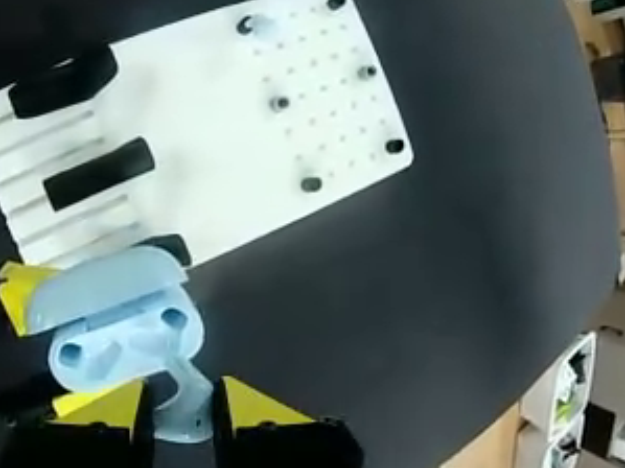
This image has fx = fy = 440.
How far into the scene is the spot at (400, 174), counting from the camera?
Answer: 0.361 meters, roughly.
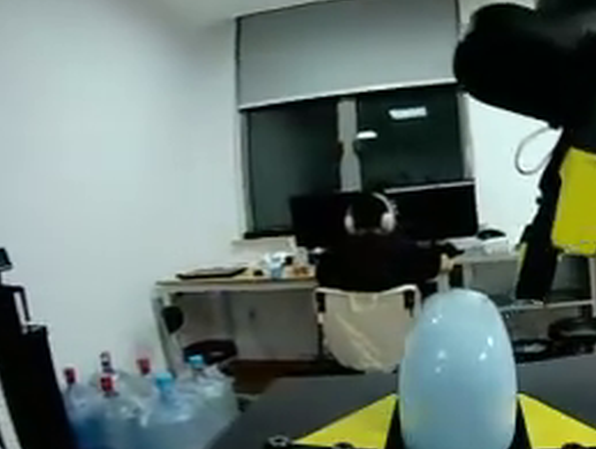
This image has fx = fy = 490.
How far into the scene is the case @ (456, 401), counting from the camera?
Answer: 0.085 meters, roughly.
